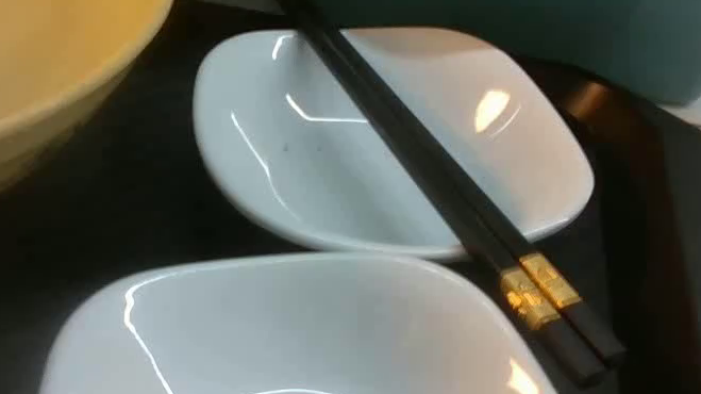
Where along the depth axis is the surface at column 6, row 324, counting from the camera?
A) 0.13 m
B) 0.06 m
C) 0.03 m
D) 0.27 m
D) 0.27 m
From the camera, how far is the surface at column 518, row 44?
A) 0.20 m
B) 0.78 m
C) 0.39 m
C) 0.39 m
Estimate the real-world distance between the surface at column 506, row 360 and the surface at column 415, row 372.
0.03 m.
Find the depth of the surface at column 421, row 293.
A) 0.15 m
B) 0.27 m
B) 0.27 m
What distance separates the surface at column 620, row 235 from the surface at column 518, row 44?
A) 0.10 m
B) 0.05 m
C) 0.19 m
A) 0.10 m
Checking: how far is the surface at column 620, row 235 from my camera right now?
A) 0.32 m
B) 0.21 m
A) 0.32 m
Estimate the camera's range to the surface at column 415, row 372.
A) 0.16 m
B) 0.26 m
B) 0.26 m
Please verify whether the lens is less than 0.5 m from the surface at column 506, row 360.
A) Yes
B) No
A) Yes
